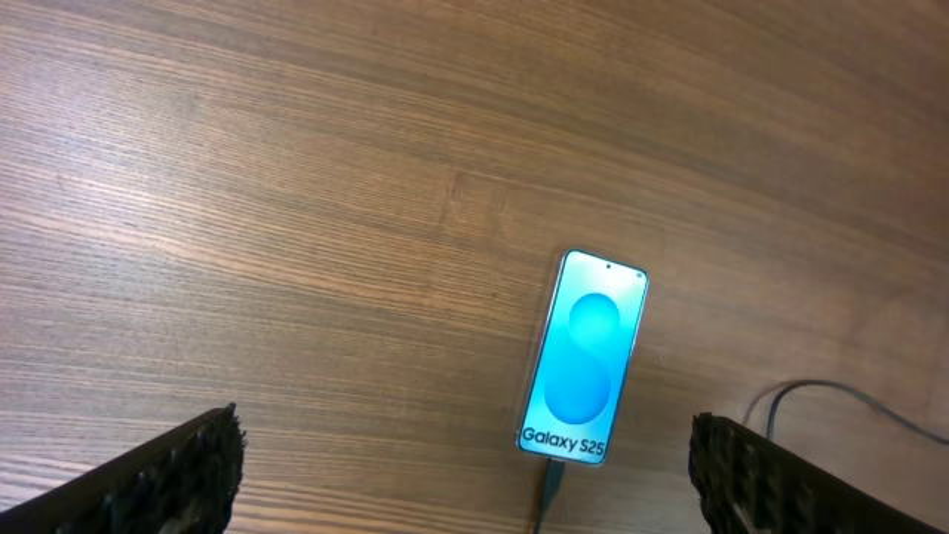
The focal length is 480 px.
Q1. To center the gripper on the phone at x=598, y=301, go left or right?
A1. right

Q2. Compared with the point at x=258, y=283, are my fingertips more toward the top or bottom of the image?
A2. bottom

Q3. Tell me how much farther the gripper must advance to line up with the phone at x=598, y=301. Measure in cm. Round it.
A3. 23

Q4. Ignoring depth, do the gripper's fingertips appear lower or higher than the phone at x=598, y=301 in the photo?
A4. lower

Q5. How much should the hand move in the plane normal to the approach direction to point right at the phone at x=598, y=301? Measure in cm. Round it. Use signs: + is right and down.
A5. (9, 10)

